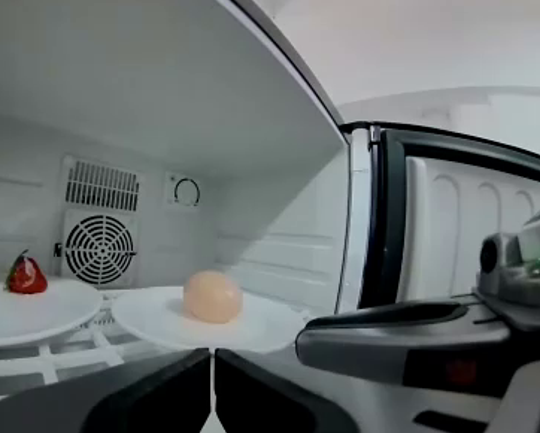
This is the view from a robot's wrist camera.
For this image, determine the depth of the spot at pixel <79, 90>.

12.5 centimetres from the camera.

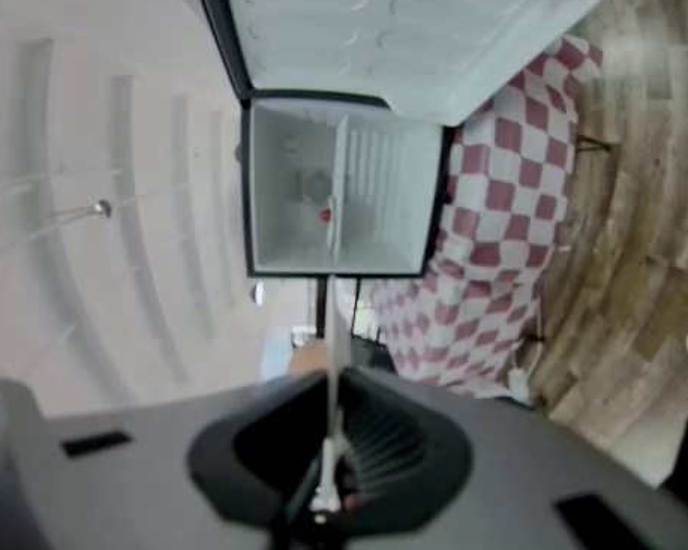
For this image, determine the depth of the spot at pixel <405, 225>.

62.2 centimetres from the camera.

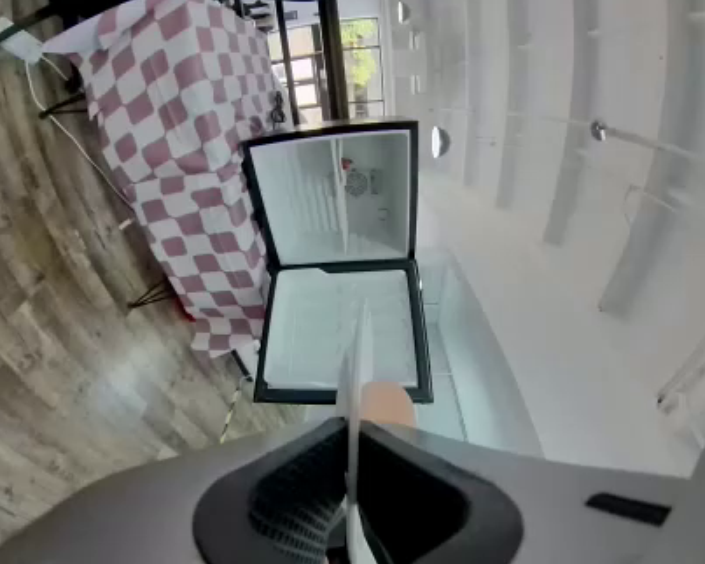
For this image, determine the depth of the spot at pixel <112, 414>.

80.6 centimetres from the camera.

